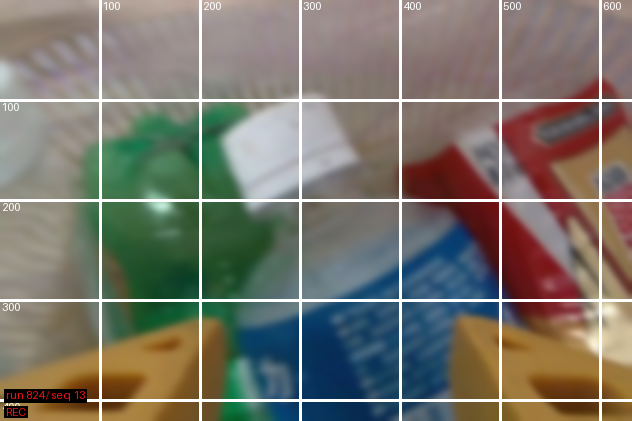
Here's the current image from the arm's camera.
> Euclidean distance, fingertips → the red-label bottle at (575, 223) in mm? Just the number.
68
